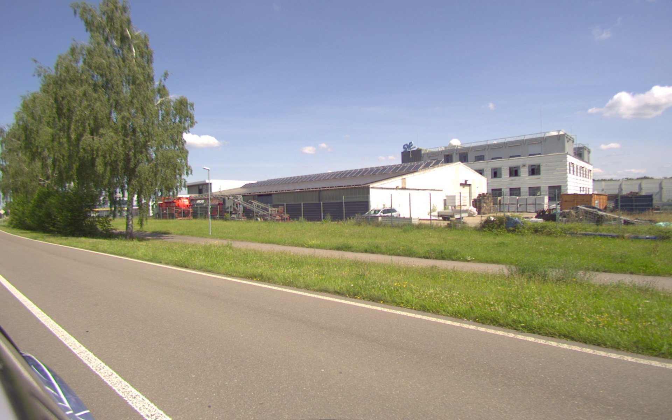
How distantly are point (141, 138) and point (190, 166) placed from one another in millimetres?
4376

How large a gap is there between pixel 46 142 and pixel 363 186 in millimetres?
25957

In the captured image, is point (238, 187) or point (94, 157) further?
point (238, 187)

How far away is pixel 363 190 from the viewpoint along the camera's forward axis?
32807mm

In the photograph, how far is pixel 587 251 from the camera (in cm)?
1419

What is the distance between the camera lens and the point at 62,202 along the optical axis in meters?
26.6

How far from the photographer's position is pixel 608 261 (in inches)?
487

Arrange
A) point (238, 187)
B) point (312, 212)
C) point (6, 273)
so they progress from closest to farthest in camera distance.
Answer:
point (6, 273)
point (312, 212)
point (238, 187)

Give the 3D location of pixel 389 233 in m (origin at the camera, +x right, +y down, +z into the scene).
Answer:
(3.76, 1.58, 22.46)

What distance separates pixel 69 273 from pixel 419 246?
1424cm

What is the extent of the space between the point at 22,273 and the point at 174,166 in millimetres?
13306

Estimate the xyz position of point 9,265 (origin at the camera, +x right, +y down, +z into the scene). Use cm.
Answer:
(-1032, 178, 1124)

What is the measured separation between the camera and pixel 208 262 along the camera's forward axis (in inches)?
389

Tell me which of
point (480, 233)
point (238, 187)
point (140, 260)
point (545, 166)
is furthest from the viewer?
point (238, 187)

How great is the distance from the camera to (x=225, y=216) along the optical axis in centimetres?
4083

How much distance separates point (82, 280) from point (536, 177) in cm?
6537

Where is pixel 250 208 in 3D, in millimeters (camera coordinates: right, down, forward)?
(-8922, -59, 38988)

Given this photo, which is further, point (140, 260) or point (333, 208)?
point (333, 208)

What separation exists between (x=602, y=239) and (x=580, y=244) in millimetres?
3092

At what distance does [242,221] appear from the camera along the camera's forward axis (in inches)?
1504

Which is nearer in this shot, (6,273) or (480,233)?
(6,273)

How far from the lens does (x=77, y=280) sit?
8359 millimetres

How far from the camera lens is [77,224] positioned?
2657 cm
